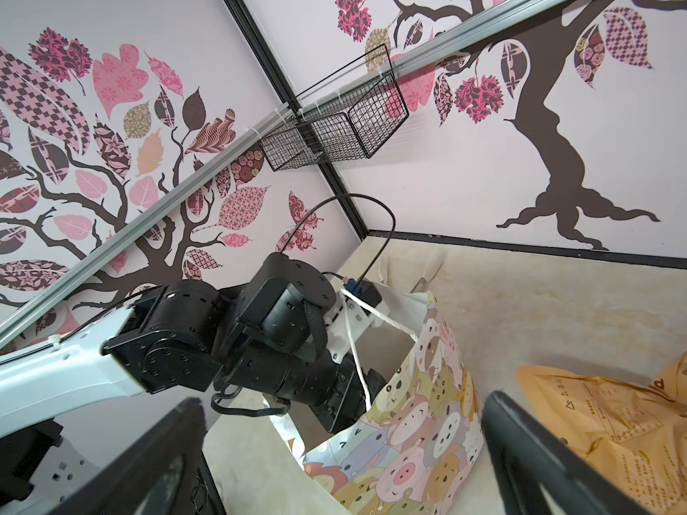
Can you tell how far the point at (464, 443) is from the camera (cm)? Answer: 36.5
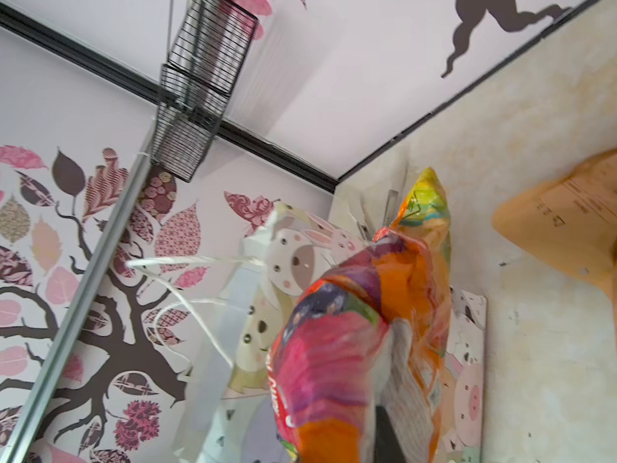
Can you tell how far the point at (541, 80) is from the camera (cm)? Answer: 39.0
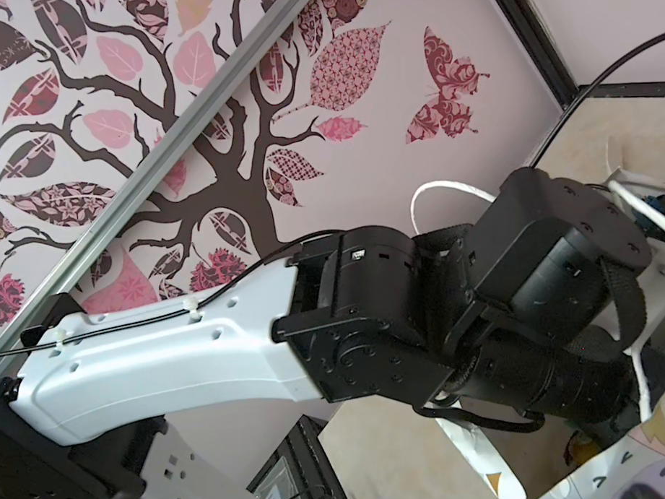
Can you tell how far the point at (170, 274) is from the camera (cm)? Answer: 74.1
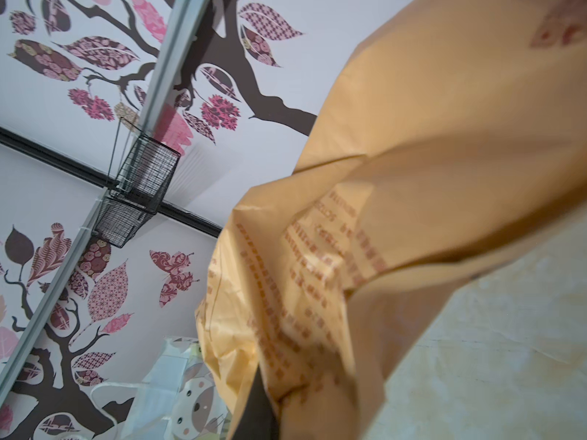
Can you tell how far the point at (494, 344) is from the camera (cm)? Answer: 28.6
